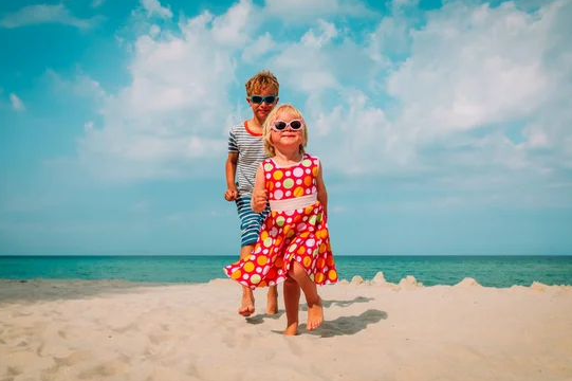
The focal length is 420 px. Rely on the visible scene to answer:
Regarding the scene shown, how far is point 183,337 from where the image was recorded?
10.8 ft

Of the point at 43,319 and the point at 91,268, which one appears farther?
the point at 91,268

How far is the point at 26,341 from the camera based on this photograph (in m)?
3.10

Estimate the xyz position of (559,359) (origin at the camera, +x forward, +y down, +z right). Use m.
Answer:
(2.60, 1.04, 1.69)

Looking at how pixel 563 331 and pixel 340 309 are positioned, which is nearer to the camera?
pixel 563 331

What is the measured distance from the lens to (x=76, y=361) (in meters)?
2.65

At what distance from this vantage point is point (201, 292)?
686 centimetres

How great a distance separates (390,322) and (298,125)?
2.02m

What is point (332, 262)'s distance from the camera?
3500mm

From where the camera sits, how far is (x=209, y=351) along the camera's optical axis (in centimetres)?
287

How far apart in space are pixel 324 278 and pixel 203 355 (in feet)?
3.63

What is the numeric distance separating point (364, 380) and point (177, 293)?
498 cm

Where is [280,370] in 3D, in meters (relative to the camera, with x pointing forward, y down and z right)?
(2.41, 1.02, -0.03)

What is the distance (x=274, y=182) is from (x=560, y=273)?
23731mm

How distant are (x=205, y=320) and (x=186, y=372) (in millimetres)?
1568

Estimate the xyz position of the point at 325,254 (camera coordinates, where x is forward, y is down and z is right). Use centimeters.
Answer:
(339, 51, 31)

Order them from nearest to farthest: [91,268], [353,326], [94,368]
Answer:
[94,368], [353,326], [91,268]

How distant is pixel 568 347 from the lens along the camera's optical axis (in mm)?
2838

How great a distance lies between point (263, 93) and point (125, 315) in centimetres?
258

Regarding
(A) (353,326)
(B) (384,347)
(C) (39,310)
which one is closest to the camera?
(B) (384,347)

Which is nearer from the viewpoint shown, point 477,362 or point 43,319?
point 477,362

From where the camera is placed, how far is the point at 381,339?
3.23 meters

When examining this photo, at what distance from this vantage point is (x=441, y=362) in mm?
2558
